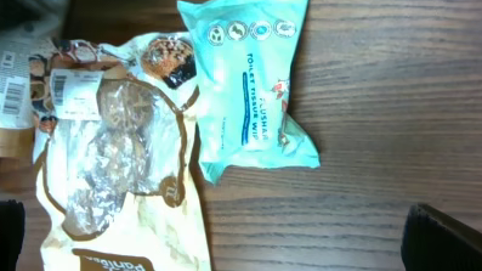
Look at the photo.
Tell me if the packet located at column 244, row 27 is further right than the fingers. yes
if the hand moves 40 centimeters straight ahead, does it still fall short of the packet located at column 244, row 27 no
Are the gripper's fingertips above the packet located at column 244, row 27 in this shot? no
